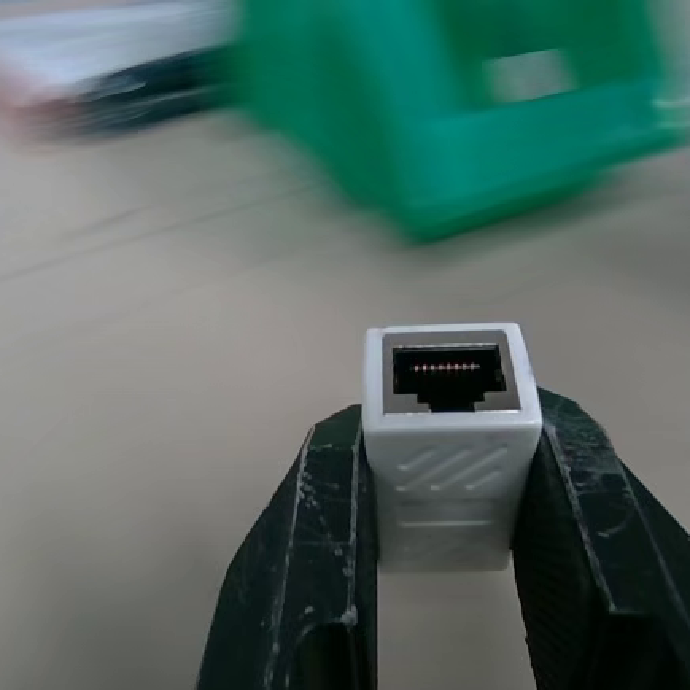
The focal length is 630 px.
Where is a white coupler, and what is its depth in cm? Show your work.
Pixel: (447, 461)
Opposite edges: (366, 449), (538, 445)
Size in pixels = √((538 - 366)² + (449 - 445)²) = 172 px
Real size ≈ 2.0 cm
Depth = focal length · real size / size in pixels = 630 · 2.0 / 172 = 7.3 cm
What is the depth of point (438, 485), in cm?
7.8
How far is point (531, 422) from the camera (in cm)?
7.3
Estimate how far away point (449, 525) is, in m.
0.083
